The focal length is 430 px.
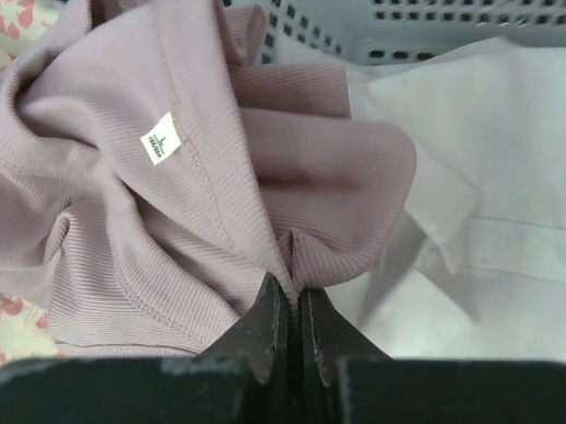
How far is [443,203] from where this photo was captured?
0.722 ft

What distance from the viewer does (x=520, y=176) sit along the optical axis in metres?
0.224

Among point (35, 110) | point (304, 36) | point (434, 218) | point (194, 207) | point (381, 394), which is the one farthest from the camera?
point (304, 36)

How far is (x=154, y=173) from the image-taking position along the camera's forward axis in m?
0.155

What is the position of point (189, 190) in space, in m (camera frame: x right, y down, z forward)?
(-0.032, -0.007, 0.149)

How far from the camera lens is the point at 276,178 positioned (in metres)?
0.163

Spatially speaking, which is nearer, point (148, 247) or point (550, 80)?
point (148, 247)

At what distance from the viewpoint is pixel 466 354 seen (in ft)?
0.768

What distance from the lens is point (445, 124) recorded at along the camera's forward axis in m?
0.235

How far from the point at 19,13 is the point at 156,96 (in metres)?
0.169

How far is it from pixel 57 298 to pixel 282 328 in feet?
0.396

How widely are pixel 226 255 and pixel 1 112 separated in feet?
0.345

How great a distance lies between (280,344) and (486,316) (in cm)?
18.9

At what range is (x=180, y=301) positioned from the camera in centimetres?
15.6

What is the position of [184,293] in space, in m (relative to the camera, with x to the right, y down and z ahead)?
(-0.035, 0.029, 0.156)

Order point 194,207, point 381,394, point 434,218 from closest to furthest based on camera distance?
point 381,394, point 194,207, point 434,218

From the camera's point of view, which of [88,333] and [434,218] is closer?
[88,333]

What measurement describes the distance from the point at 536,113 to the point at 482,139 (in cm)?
3.0

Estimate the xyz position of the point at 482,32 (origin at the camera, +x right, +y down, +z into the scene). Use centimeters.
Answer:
(11.7, -10.6, 25.0)

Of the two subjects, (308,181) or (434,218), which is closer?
(308,181)

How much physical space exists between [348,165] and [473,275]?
124 millimetres

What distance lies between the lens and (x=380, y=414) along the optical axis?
30mm

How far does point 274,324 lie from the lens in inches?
3.69
